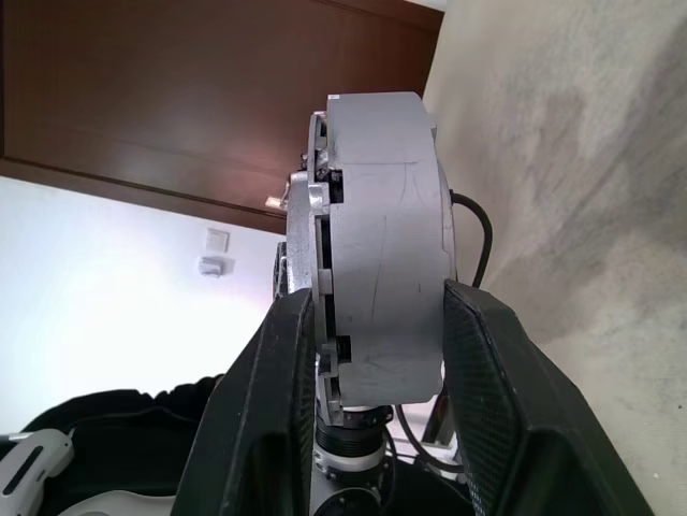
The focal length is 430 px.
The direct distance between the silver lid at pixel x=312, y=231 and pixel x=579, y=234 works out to 0.202 metres.
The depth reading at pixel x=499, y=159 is 0.355 metres.
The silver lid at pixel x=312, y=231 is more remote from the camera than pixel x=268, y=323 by 0.020 metres.
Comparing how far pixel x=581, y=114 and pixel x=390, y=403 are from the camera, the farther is pixel x=581, y=114.
